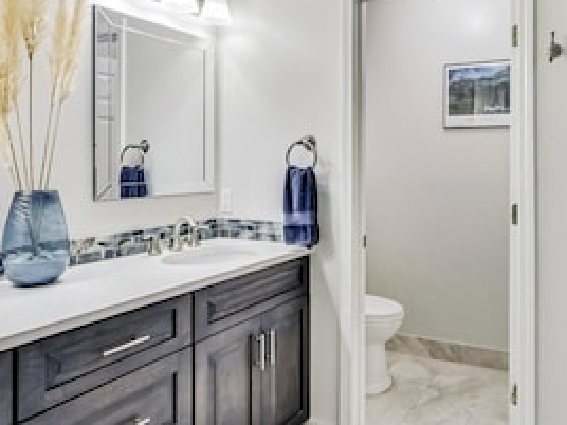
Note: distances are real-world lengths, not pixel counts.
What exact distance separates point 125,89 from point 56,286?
35.6 inches

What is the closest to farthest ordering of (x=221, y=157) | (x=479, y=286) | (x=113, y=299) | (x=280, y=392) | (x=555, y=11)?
1. (x=113, y=299)
2. (x=555, y=11)
3. (x=280, y=392)
4. (x=221, y=157)
5. (x=479, y=286)

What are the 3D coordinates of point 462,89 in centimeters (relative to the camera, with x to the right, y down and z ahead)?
(112, -75, 346)

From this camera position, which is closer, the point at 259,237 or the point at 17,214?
the point at 17,214

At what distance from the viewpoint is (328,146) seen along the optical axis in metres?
2.49

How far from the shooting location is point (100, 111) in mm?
2264

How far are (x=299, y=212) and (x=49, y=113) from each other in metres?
1.01

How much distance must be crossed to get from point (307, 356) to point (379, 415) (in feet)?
1.92

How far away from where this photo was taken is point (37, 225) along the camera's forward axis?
5.93ft

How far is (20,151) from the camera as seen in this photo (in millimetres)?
1987

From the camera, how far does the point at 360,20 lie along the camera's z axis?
97.8 inches

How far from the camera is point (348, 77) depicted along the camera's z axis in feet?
7.96

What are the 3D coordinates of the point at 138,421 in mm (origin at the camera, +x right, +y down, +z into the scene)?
(-414, 615, 1646)

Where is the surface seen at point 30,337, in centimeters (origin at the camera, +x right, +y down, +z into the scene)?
(-57, 29, 133)

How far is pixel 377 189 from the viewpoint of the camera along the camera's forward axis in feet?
12.4

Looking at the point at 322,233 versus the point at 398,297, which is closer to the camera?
the point at 322,233

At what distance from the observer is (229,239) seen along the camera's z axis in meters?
2.74

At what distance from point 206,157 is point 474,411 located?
73.4 inches

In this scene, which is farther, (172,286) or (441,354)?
(441,354)

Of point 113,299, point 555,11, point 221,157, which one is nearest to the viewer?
point 113,299

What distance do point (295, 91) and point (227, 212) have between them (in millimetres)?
668

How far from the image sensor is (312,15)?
2.54 meters

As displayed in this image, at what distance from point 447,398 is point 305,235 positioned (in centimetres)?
132
